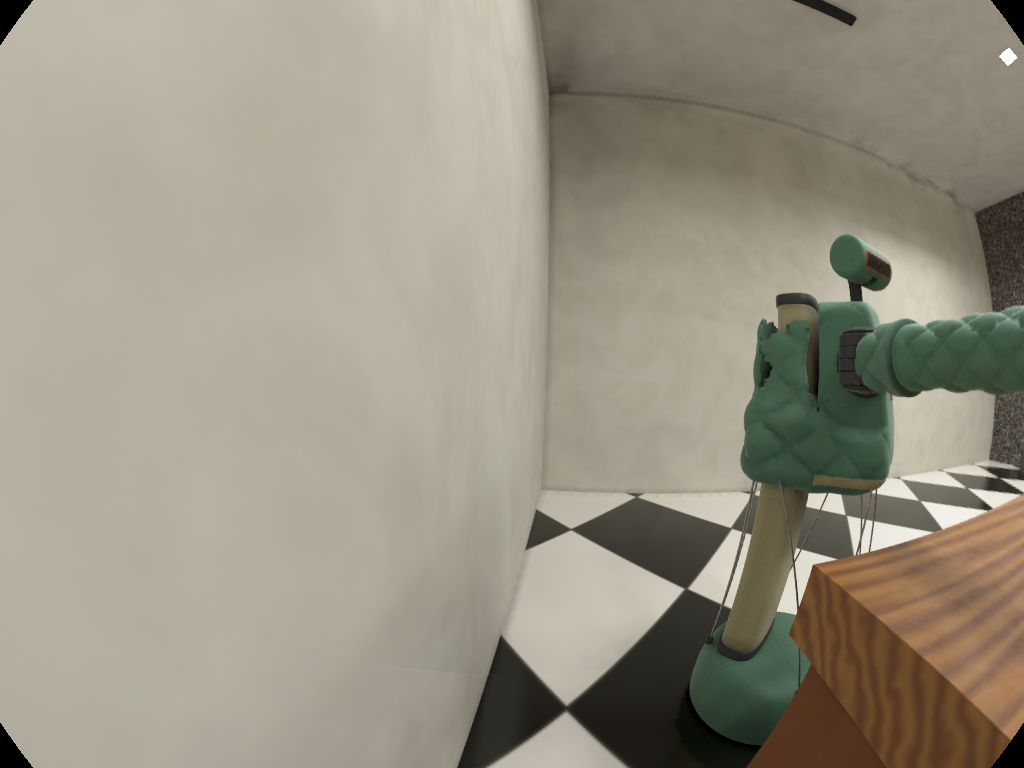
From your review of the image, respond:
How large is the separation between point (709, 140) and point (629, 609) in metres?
4.253

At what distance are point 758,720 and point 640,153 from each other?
4180mm

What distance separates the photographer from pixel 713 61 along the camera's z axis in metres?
2.243

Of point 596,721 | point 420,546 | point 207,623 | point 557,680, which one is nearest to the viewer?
point 207,623

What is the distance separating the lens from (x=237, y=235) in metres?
0.171

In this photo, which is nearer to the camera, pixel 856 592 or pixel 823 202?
pixel 856 592

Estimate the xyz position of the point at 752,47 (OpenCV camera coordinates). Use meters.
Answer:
(2.240, -3.134, 1.876)

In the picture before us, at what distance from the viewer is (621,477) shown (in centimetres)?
319.0

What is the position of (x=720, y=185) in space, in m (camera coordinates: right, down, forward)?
(2.120, -2.019, 2.972)

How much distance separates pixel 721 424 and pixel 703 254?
160.5 cm

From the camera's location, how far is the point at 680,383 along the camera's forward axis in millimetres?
3096

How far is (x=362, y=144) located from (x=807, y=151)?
199.19 inches

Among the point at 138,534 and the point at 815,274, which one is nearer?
the point at 138,534

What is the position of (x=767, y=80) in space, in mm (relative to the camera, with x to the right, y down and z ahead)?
(2634, -3129, 2227)

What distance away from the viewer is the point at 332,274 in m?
0.280

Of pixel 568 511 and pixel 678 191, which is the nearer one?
pixel 568 511

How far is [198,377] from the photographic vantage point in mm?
154

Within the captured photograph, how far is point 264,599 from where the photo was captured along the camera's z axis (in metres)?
0.189

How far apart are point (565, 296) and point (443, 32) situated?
9.510 feet

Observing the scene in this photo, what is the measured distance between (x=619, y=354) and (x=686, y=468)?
4.048 ft

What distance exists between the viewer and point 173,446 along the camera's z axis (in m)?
0.136

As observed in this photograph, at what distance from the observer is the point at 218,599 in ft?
0.488

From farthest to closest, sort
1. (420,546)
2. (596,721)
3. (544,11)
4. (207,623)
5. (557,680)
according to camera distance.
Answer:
(544,11) > (557,680) > (596,721) > (420,546) > (207,623)
